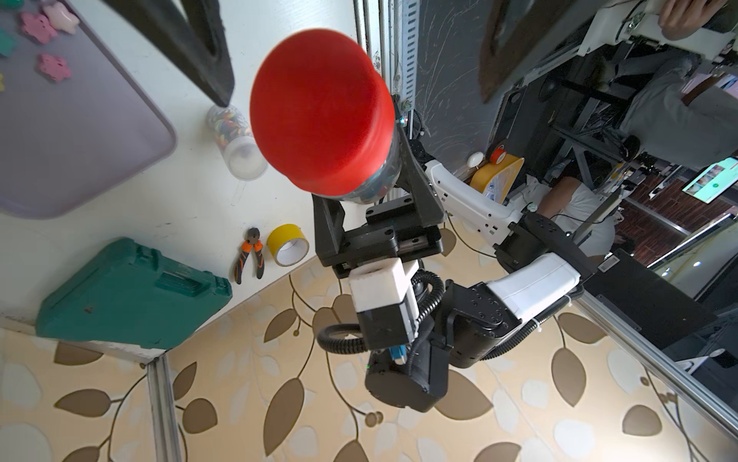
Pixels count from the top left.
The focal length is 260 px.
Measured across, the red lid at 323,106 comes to 5.6 centimeters.
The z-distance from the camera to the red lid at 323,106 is 10.5 centimeters.
